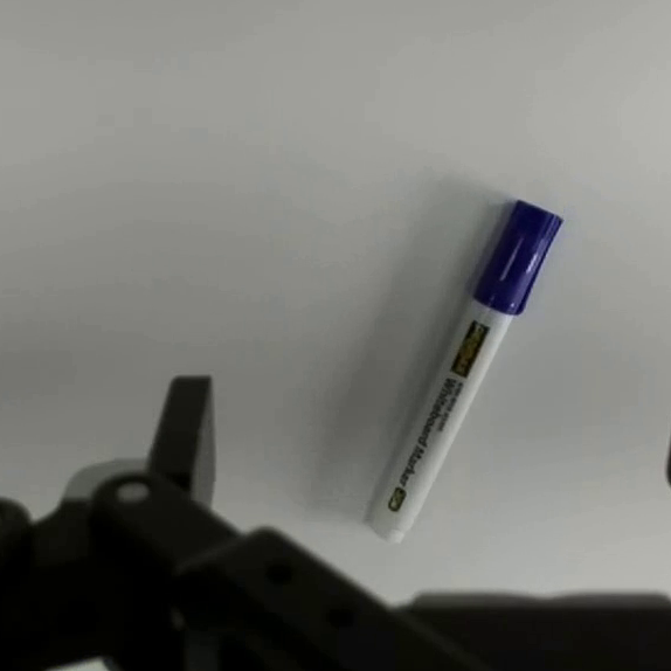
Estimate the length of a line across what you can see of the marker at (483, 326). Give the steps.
Real size: about 13.2 cm
Edge pixels: (382, 536), (541, 209)
Size in pixels = sqrt((541 - 382)^2 + (536 - 209)^2) = 364 px
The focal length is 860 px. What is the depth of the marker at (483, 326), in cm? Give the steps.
Distance = focal length * real size / size in pixels = 860 * 13.2 / 364 = 31.2 cm
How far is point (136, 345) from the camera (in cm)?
29.4
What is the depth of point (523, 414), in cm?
32.5
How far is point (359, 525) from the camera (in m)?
0.329
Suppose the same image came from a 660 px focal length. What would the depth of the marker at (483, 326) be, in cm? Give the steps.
Distance = focal length * real size / size in pixels = 660 * 13.2 / 364 = 23.9 cm
